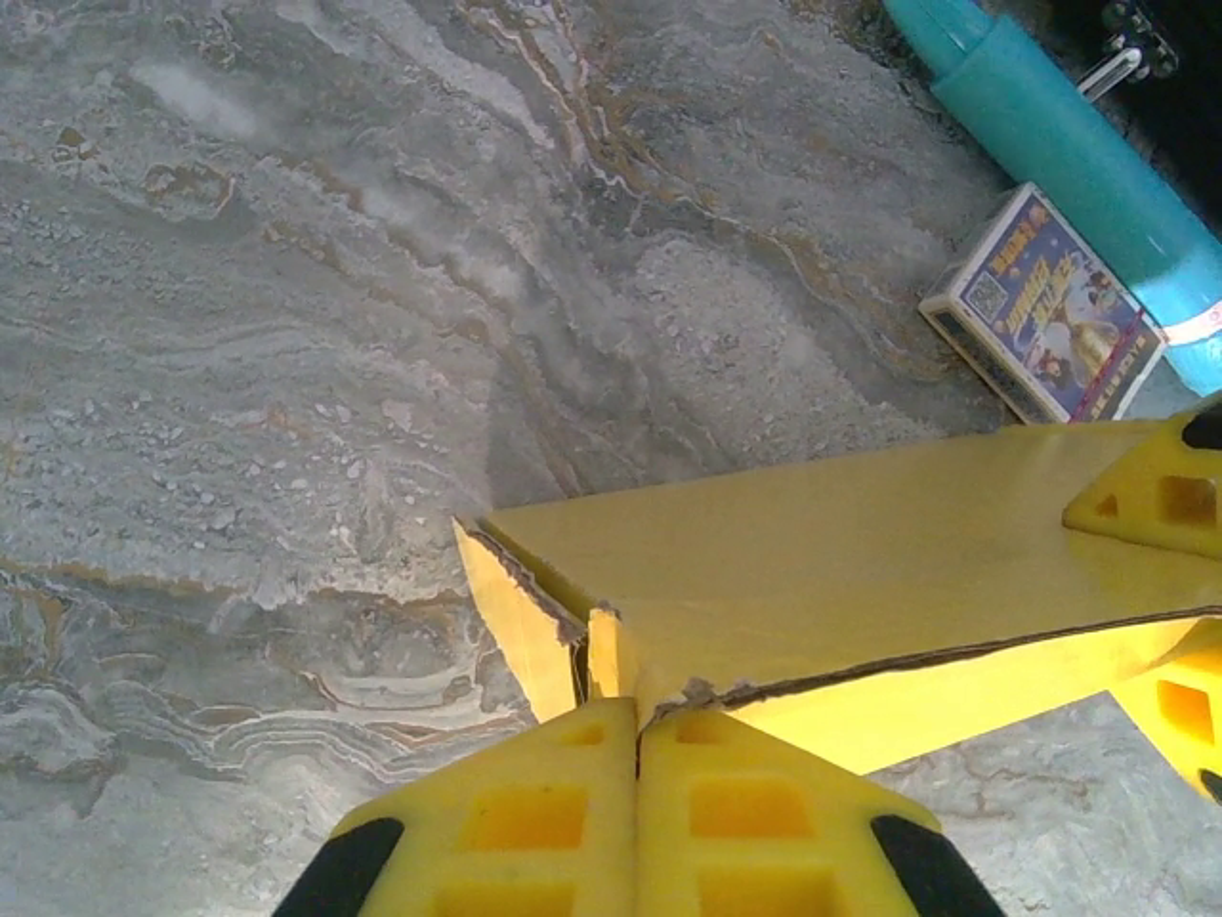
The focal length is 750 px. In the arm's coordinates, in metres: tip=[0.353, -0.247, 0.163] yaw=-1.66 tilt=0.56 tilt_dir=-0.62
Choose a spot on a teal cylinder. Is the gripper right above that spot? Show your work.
Teal cylinder: at (1070, 153)
Spot straight below the gripper: (581, 689)
Gap right in the image ≈ 0.199 m
Gap up in the image ≈ 0.148 m
Image right, in the arm's axes = (cos(yaw), sin(yaw)) = (cos(-1.66), sin(-1.66)) = (-0.089, -0.996)
Image up, in the arm's axes = (-sin(yaw), cos(yaw)) = (0.996, -0.089)
Move = gap right × image right + gap up × image up = 0.199 × (-0.089, -0.996) + 0.148 × (0.996, -0.089) = (0.130, -0.211) m
Target = tip + move = (0.353, -0.247) + (0.130, -0.211) = (0.483, -0.458) m
Length of the move = √(0.130² + (-0.211)²) = 0.248 m
Lined up (within 0.02 m)? 0.248 ≥ 0.02, so no
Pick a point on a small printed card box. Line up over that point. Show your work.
Small printed card box: at (1041, 306)
Spot straight below the gripper: (581, 689)
Gap right in the image ≈ 0.198 m
Gap up in the image ≈ 0.097 m
Image right, in the arm's axes = (cos(yaw), sin(yaw)) = (cos(-1.66), sin(-1.66)) = (-0.089, -0.996)
Image up, in the arm's axes = (-sin(yaw), cos(yaw)) = (0.996, -0.089)
Move = gap right × image right + gap up × image up = 0.198 × (-0.089, -0.996) + 0.097 × (0.996, -0.089) = (0.079, -0.206) m
Target = tip + move = (0.353, -0.247) + (0.079, -0.206) = (0.432, -0.453) m
Length of the move = √(0.079² + (-0.206)²) = 0.221 m
Lined up to begin with (within 0.02 m)? 0.221 ≥ 0.02, so no
